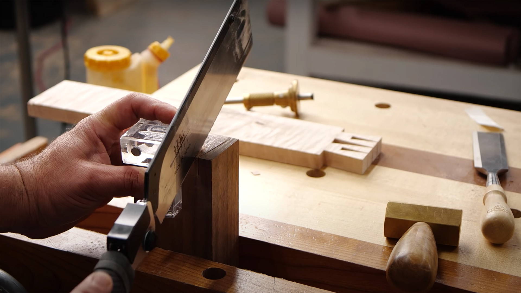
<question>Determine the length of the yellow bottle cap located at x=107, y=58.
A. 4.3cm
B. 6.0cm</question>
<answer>B</answer>
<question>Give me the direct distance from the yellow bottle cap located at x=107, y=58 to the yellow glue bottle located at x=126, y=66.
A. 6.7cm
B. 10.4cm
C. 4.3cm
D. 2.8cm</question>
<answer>D</answer>
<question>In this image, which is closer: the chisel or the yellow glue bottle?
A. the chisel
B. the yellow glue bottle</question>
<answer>A</answer>
